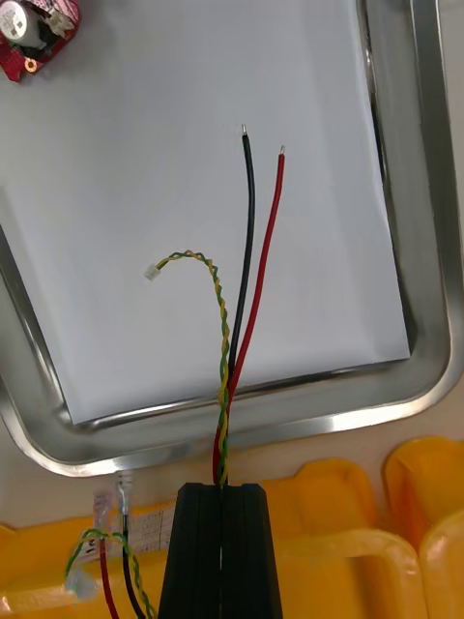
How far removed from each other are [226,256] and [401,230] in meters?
0.094

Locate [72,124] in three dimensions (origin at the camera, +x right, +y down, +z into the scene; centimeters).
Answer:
(-8.0, -9.8, 20.0)

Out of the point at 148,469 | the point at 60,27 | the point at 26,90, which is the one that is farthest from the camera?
the point at 148,469

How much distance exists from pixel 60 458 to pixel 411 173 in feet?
0.806

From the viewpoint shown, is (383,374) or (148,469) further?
(148,469)

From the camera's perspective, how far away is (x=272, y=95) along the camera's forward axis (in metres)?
0.191

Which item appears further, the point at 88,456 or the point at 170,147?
the point at 88,456

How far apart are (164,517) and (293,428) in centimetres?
10.7

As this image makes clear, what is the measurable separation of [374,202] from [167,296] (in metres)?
0.124

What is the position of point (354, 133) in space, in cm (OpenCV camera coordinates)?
(6.7, -8.9, 19.3)

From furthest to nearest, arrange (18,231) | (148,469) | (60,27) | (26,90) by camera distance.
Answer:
(148,469) → (18,231) → (26,90) → (60,27)

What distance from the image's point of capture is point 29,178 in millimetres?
209

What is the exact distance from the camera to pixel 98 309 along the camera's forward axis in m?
0.227

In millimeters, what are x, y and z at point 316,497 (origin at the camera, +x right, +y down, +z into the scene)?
(54, 109, 219)

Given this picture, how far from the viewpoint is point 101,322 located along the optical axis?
229 millimetres

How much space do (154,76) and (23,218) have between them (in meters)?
0.105

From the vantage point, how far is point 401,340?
217mm

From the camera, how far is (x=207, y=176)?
20.3 centimetres

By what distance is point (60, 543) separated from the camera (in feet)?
0.803

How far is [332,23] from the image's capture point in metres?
0.181

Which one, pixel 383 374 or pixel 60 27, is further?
pixel 383 374

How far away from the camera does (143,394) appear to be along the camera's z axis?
0.239 metres

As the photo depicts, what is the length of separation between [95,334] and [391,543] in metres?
0.192
